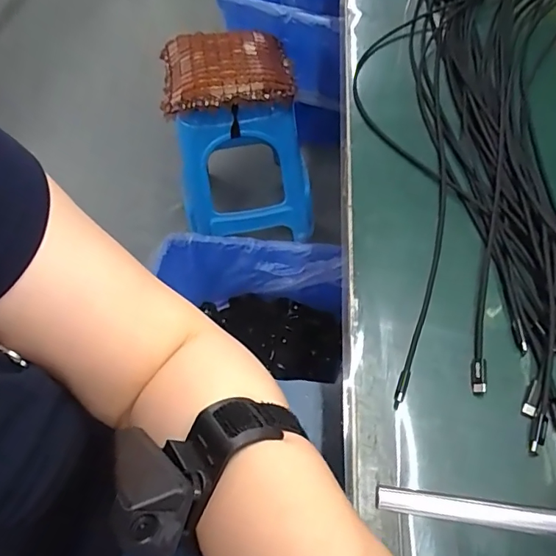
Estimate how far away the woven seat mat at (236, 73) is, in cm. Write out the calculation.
Edges: (164, 80), (290, 64)
Physical size ≈ 28.6 cm
Apparent size = √((290 - 164)² + (80 - 64)²) = 127 px
Focal length ≈ 480 px
Distance from the camera = focal length · physical size / apparent size = 480 · 28.6 / 127 = 108.1 cm
